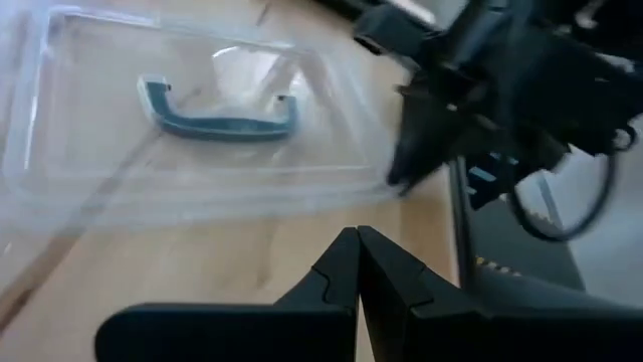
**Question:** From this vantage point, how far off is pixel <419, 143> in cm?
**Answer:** Around 24.2 centimetres.

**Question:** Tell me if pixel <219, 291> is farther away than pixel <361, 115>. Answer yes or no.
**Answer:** No

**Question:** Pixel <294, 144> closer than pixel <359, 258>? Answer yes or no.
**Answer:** No

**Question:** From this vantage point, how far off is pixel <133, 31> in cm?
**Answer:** It's 24.7 centimetres away.

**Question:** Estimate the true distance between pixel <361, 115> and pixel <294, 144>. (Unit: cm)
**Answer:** roughly 8.9 centimetres

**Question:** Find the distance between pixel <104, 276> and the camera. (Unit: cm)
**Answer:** Estimated at 15.4 centimetres.

